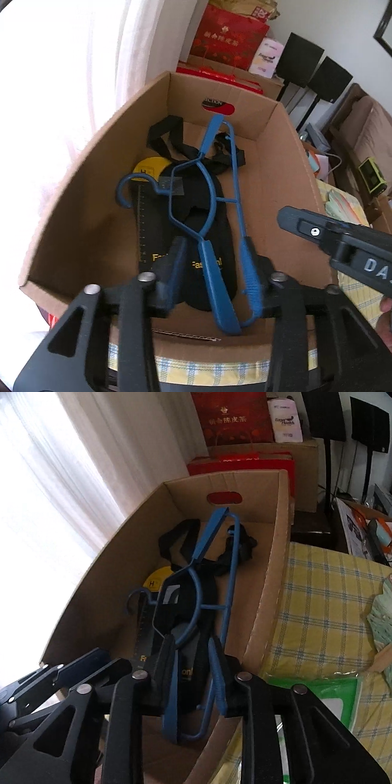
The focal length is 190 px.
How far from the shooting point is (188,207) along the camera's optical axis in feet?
0.82

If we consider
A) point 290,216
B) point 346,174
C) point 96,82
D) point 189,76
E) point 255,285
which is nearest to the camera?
point 255,285

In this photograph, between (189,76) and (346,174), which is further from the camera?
(346,174)

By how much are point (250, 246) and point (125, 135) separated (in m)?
0.20

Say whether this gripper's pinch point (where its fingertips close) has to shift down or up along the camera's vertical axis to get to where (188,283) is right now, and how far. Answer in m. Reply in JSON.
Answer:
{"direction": "down", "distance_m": 0.066}

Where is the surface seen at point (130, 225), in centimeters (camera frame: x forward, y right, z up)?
(22.5, -8.4, -3.8)

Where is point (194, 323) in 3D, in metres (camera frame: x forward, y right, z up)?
(0.172, -0.004, -0.141)

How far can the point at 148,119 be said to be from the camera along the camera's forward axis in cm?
27.8

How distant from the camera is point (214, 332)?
16.7 centimetres

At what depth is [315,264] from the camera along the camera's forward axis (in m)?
0.14

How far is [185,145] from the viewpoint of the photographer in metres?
0.30

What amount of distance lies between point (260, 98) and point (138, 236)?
32.1 cm

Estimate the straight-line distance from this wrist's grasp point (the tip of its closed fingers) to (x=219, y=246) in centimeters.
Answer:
10.4

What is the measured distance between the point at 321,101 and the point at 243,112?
3.137ft

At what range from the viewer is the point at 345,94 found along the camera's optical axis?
751 millimetres

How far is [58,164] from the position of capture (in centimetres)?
29.9

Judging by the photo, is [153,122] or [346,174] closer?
[153,122]

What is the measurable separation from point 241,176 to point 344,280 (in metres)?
0.28

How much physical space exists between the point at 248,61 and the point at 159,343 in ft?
2.48

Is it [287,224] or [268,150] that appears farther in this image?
[268,150]

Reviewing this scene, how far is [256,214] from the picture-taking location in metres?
0.28

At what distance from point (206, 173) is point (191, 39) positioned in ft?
1.73

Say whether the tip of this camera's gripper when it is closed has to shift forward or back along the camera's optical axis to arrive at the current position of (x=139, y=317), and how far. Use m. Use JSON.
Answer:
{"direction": "back", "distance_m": 0.076}

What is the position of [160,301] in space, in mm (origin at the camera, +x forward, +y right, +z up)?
(67, -16, -43)

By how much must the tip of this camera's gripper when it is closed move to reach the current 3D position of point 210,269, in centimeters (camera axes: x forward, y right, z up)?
(6.2, 0.3, -4.7)

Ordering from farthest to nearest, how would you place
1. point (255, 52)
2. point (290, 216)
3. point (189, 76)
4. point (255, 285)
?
point (255, 52)
point (189, 76)
point (290, 216)
point (255, 285)

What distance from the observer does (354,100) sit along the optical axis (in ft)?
2.34
